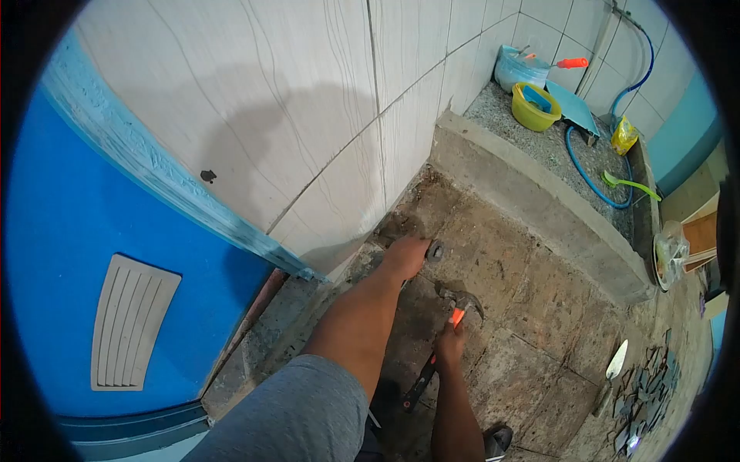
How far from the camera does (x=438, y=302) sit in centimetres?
61.6

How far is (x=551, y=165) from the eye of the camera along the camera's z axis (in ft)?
2.15

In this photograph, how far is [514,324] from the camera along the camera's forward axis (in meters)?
0.57

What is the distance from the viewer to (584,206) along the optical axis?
440 millimetres

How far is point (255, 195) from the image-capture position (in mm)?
216

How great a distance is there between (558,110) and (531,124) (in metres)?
0.19

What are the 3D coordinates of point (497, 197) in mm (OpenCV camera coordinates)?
(393, -111, 664)

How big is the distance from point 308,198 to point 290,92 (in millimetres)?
149

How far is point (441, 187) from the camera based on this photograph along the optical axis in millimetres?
746

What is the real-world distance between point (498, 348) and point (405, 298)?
0.31 m

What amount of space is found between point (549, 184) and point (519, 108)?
394mm

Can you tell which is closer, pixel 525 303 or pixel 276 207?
pixel 276 207

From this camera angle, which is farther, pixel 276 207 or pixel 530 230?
pixel 530 230

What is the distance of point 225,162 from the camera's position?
16.3cm

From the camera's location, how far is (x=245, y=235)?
304mm

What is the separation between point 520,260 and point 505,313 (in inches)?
6.68

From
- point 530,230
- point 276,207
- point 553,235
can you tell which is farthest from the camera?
point 530,230

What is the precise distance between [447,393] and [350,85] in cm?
55.1

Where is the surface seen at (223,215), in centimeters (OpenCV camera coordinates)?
(-18.0, -2.1, 24.9)

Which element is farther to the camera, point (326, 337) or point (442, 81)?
point (442, 81)

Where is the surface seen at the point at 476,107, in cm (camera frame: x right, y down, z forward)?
(41.9, -50.7, 79.5)

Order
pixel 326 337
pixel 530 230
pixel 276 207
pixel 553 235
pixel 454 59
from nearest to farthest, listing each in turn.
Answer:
pixel 326 337 → pixel 276 207 → pixel 454 59 → pixel 553 235 → pixel 530 230

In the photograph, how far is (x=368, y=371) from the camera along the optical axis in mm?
213
